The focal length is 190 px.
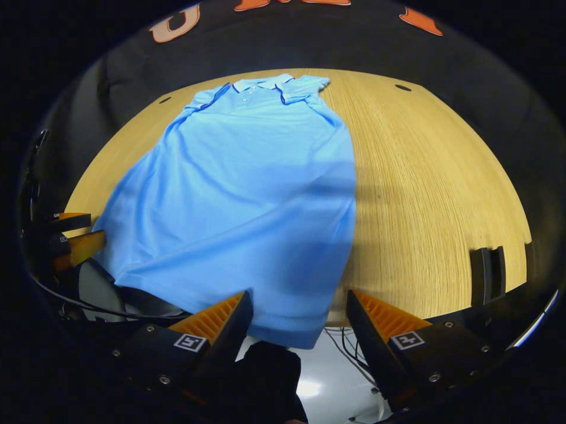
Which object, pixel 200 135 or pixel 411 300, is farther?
pixel 200 135

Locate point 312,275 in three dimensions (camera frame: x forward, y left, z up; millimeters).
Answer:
(144, -24, -58)

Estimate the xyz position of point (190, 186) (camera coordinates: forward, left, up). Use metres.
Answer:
(0.203, 0.110, 0.035)

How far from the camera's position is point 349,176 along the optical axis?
0.186 metres

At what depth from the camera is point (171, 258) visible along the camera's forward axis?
15.6 centimetres

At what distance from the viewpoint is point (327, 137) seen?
22.7 centimetres

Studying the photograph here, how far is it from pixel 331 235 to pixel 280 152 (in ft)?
0.424

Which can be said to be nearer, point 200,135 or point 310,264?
point 310,264

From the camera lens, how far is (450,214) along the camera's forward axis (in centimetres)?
15.7

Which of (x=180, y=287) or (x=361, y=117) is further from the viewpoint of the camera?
(x=361, y=117)

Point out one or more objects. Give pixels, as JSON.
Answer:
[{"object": "black clamp", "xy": [486, 274]}]

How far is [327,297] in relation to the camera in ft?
0.439

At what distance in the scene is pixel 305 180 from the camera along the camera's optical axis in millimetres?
190

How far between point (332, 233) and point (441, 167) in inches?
8.16

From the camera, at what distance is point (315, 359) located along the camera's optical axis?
21.64 inches

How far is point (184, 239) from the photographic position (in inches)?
6.67

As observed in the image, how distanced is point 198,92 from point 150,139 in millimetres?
225

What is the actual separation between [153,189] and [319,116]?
268 millimetres
